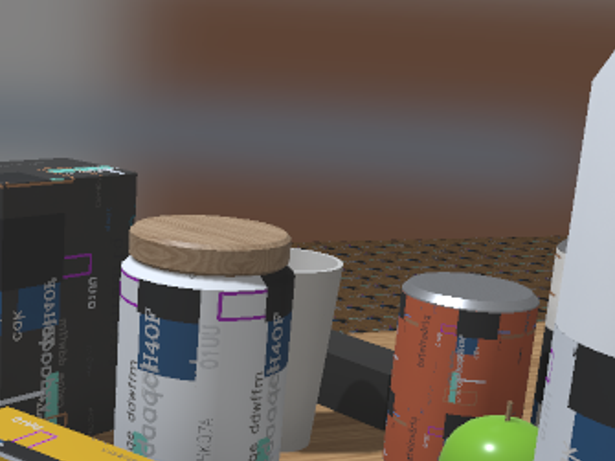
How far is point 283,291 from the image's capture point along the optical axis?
514 millimetres

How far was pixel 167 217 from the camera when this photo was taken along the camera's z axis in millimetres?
550

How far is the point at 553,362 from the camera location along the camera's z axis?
1.176ft

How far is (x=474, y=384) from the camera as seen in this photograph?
582mm
